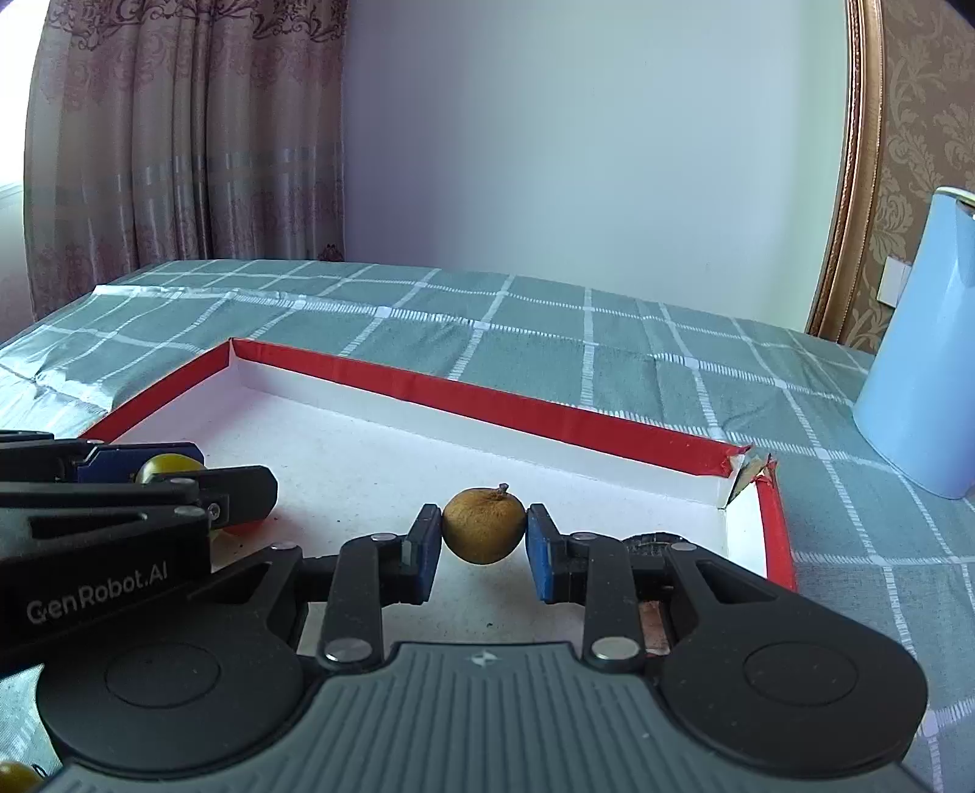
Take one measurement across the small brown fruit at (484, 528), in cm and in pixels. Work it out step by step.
Real span ≈ 2.4 cm
Endpoints: (478, 487), (490, 564)
Span in the image = √((490 − 478)² + (564 − 487)²) = 78 px
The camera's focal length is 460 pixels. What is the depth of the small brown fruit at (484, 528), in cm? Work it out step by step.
Distance = focal length × real span / span in the image = 460 × 2.4 / 78 = 14.2 cm
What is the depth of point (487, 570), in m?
0.173
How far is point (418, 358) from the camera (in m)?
0.327
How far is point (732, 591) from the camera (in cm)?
7.2
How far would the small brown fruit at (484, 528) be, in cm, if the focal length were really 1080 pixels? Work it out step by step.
Distance = focal length × real span / span in the image = 1080 × 2.4 / 78 = 33.2 cm
